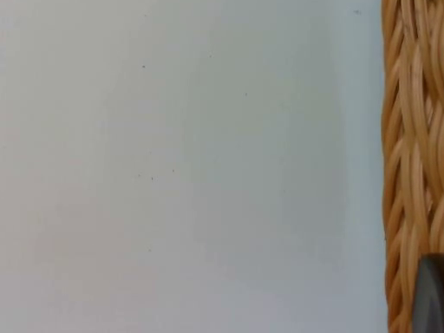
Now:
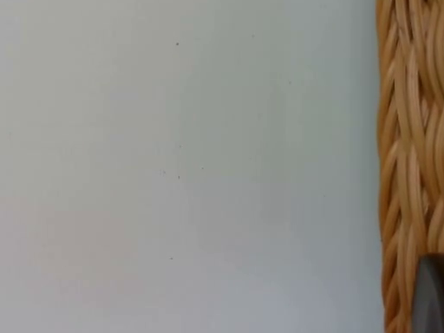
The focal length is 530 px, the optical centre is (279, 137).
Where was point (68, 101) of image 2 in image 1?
[50, 120]
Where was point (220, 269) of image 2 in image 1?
[193, 258]
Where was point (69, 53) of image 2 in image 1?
[50, 80]
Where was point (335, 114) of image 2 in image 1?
[289, 119]
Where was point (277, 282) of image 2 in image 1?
[247, 268]
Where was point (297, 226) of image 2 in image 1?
[261, 219]
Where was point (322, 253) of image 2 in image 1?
[286, 242]
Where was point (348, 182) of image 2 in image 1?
[306, 178]
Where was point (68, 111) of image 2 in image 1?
[51, 128]
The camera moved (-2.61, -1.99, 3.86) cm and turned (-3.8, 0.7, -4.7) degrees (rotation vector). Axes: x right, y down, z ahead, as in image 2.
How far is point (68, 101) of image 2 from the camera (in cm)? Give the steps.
Match in image 1: (50, 120)
Lens distortion: small
Corrected for the turn = (50, 120) rotated by (3.8, -0.7, 4.7) degrees = (45, 65)
Shift in y = 65 - 101 = -36 px
Pixels from centre = 65 - 137 = -72 px
Depth = (focal length · move down - pixels from centre · move ahead) / shift = (530 · (-1.99) - (-72) · 3.86) / (-36) = (-1054.7 - (-277.92)) / (-36) = -776.78 / (-36) = 21.6 cm
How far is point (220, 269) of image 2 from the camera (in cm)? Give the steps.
Match in image 1: (193, 258)
Lens distortion: small
Corrected for the turn = (193, 258) rotated by (3.8, -0.7, 4.7) degrees = (179, 214)
Shift in y = 214 - 269 = -55 px
Pixels from centre = 214 - 137 = 77 px
Depth = (focal length · move down - pixels from centre · move ahead) / shift = (530 · (-1.99) - 77 · 3.86) / (-55) = (-1054.7 - 297.22) / (-55) = -1351.92 / (-55) = 24.6 cm
